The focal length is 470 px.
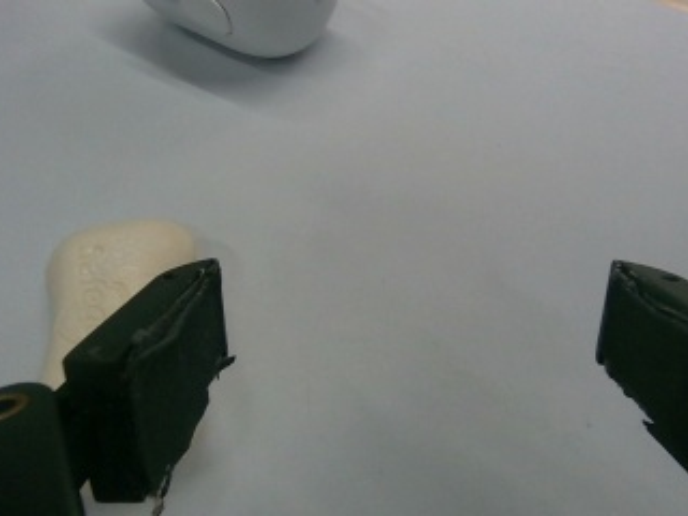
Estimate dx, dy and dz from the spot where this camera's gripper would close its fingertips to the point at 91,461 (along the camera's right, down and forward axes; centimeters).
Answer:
(-5.0, 2.2, -4.5)

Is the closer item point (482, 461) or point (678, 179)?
point (482, 461)

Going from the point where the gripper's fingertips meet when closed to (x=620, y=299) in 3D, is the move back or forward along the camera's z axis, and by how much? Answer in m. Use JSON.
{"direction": "back", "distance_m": 0.029}

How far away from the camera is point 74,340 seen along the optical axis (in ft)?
0.475

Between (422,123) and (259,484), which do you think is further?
(422,123)

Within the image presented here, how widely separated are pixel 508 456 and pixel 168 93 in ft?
0.807

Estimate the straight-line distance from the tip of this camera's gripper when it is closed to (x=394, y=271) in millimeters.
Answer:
84

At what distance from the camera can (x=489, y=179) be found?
8.88 inches

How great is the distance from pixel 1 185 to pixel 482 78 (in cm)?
25.7

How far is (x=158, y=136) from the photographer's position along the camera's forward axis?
244 millimetres

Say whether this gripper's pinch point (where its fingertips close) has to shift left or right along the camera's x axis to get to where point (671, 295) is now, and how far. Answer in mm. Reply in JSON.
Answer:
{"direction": "right", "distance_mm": 39}

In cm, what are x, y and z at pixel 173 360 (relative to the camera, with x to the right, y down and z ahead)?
(-2.7, 1.6, 7.5)

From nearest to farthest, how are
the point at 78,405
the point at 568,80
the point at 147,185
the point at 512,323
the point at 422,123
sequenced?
1. the point at 78,405
2. the point at 512,323
3. the point at 147,185
4. the point at 422,123
5. the point at 568,80

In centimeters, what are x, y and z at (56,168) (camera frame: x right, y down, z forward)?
(-13.7, -4.3, 23.1)

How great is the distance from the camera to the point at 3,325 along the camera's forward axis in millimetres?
183

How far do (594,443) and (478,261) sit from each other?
0.265 feet

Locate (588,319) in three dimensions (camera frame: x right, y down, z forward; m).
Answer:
(0.098, 0.025, 0.182)

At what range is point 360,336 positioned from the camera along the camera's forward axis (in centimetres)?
17.8

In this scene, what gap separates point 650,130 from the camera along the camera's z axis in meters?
0.249

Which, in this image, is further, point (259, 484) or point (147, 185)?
point (147, 185)

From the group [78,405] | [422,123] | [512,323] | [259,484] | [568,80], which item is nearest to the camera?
[78,405]

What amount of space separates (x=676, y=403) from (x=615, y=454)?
0.328ft

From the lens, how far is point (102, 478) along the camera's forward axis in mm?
67

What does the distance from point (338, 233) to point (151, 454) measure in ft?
0.480

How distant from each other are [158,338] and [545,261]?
171mm

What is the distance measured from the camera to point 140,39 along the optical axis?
11.66 inches

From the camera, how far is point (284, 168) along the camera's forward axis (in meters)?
0.230
